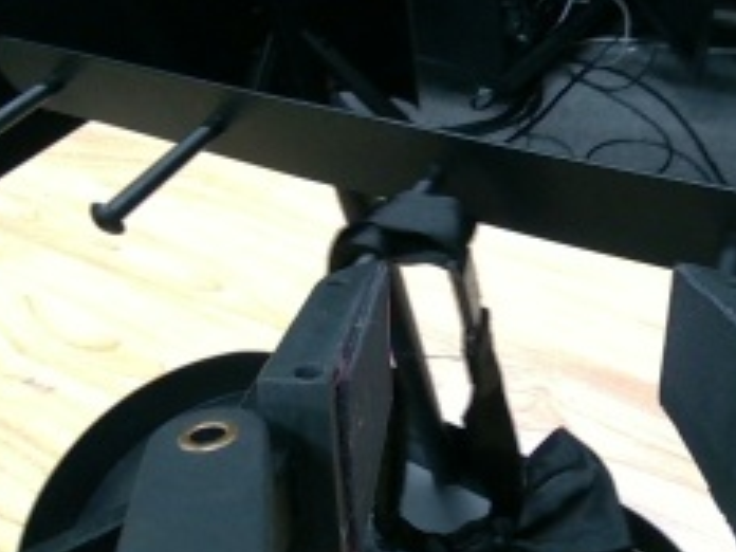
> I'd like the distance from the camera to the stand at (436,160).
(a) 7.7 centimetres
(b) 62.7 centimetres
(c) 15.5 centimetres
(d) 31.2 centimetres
(c) 15.5 centimetres
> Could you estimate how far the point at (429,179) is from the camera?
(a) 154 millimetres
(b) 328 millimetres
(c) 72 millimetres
(a) 154 millimetres
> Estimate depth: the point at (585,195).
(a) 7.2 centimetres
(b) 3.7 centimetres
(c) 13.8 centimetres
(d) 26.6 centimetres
(c) 13.8 centimetres
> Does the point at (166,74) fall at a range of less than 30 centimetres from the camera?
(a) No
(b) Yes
(b) Yes
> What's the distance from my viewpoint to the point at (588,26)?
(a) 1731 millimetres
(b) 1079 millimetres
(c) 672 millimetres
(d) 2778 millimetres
(a) 1731 millimetres
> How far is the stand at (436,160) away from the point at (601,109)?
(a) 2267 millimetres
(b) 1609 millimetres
(b) 1609 millimetres
